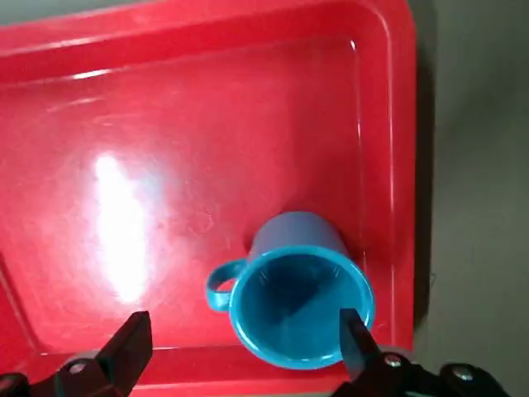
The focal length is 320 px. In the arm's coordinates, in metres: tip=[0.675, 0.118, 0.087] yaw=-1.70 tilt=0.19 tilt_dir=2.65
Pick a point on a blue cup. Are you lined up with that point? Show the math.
Blue cup: pixel (297, 302)
Where the gripper would land: (253, 283)
Gap right in the picture ≈ 0.026 m
Gap up in the picture ≈ -0.037 m
Picture right, in the arm's axes = (cos(yaw), sin(yaw)) = (cos(-1.70), sin(-1.70)) = (-0.129, -0.992)
Picture up, in the arm's axes = (-sin(yaw), cos(yaw)) = (0.992, -0.129)
Move = gap right × picture right + gap up × picture up = 0.026 × (-0.129, -0.992) + (-0.037) × (0.992, -0.129) = (-0.040, -0.021) m
Goal = tip + move = (0.675, 0.118) + (-0.040, -0.021) = (0.635, 0.097) m
Distance to move = √((-0.040)² + (-0.021)²) = 0.045 m
Lined up (within 0.02 m)? 0.045 ≥ 0.02, so no
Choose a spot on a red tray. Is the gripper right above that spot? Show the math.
Red tray: pixel (165, 150)
Where the gripper would land: (253, 283)
Gap right in the picture ≈ -0.064 m
Gap up in the picture ≈ 0.068 m
Picture right, in the arm's axes = (cos(yaw), sin(yaw)) = (cos(-1.70), sin(-1.70)) = (-0.129, -0.992)
Picture up, in the arm's axes = (-sin(yaw), cos(yaw)) = (0.992, -0.129)
Move = gap right × picture right + gap up × picture up = -0.064 × (-0.129, -0.992) + 0.068 × (0.992, -0.129) = (0.076, 0.055) m
Goal = tip + move = (0.675, 0.118) + (0.076, 0.055) = (0.751, 0.173) m
Distance to move = √(0.076² + 0.055²) = 0.094 m
Lined up (within 0.02 m)? 0.094 ≥ 0.02, so no
